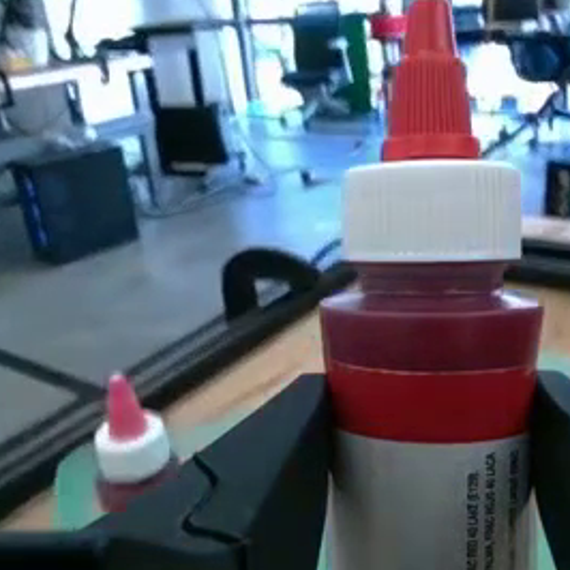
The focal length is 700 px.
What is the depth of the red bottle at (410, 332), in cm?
9.8
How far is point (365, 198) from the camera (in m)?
0.096
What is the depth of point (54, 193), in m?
3.081
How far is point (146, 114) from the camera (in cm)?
368.6
